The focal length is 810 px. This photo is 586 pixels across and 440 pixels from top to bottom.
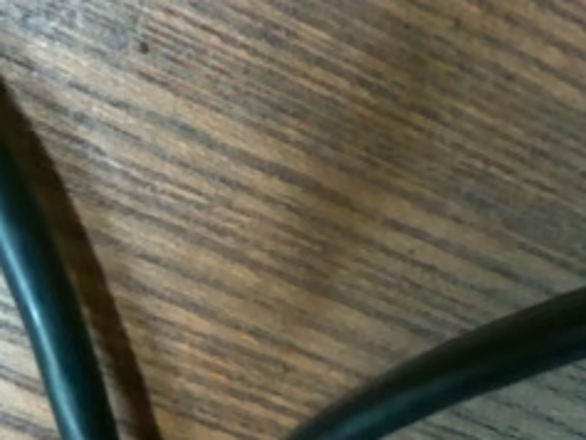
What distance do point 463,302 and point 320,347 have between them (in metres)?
0.016

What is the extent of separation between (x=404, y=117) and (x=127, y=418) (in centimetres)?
4.4

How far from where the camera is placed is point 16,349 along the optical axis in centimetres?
8.6

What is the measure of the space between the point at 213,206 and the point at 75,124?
0.051ft

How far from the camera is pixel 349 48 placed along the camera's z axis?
0.078m

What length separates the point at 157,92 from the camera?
79 millimetres

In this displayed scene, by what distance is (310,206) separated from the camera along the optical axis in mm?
82

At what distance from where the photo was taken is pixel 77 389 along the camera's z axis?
0.084m

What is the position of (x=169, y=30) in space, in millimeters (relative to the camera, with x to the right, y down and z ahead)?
(-12, -17, 77)

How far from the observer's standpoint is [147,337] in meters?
0.085

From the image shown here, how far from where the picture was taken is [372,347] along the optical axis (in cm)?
8.6

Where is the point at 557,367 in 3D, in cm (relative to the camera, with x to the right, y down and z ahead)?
(2.8, 1.5, 8.2)

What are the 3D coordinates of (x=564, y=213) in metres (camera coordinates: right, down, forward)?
(0.028, -0.001, 0.082)

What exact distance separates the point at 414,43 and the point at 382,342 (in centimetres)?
3.1

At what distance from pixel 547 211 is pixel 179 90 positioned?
0.039 metres

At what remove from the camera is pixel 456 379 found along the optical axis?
0.271 feet

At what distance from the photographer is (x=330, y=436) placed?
0.086 metres

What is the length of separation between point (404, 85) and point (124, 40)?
0.027 meters
